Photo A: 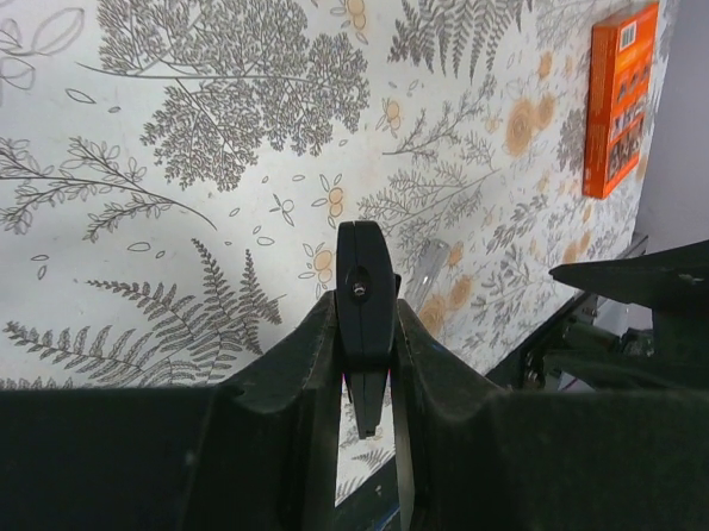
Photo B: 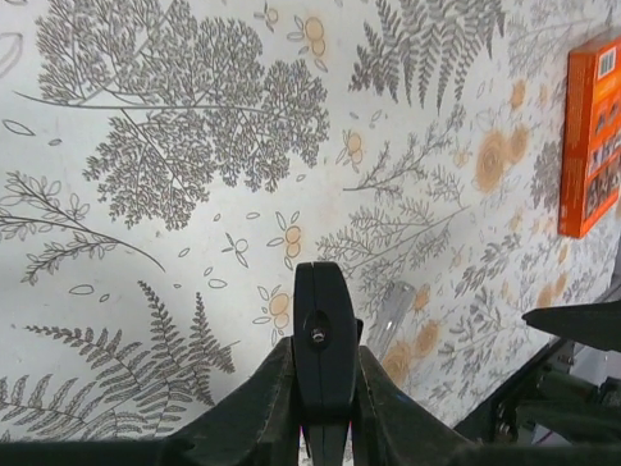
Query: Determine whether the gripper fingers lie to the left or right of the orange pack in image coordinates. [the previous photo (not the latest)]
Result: left
